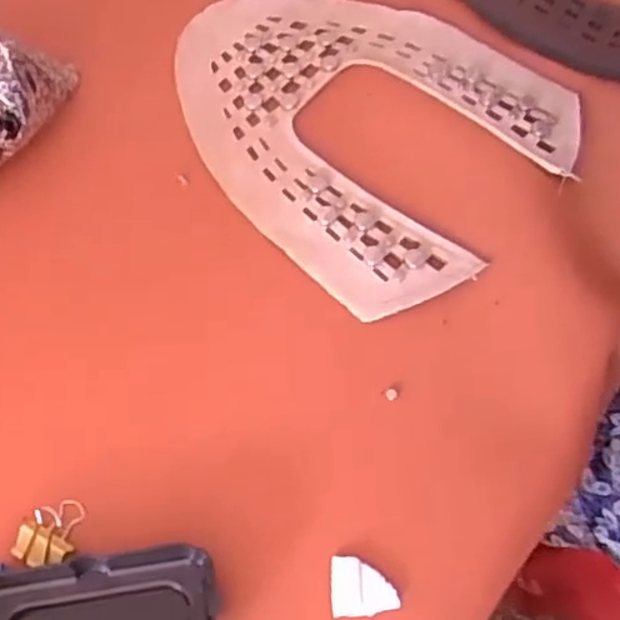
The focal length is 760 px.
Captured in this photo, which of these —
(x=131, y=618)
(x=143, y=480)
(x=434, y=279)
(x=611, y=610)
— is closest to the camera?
(x=131, y=618)

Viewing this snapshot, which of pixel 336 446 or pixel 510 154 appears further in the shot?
pixel 510 154

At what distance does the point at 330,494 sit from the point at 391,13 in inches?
12.54

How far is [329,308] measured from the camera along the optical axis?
0.420m

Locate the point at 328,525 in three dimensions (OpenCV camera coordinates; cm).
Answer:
(0.8, 10.0, 36.2)

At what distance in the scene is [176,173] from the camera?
460 millimetres

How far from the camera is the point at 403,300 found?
41.5 cm

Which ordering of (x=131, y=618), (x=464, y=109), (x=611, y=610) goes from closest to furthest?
(x=131, y=618)
(x=464, y=109)
(x=611, y=610)

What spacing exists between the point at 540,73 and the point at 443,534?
28.7 centimetres

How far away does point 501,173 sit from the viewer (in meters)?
0.445

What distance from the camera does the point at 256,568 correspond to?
35.1 centimetres

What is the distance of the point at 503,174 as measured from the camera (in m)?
0.445

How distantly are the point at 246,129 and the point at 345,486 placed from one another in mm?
228

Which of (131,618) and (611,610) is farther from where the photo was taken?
(611,610)

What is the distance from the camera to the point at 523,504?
36.6 centimetres

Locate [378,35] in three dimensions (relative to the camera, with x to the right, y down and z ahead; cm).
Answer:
(4.4, -17.9, 49.4)

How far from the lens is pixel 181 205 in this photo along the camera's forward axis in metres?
0.451

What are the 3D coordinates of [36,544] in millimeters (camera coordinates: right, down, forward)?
(-127, 109, 352)

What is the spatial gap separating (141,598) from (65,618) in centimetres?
3.5

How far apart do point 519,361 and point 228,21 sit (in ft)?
0.952

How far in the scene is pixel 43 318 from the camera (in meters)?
0.428

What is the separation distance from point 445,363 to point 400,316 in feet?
0.112

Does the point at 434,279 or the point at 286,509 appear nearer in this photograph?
the point at 286,509
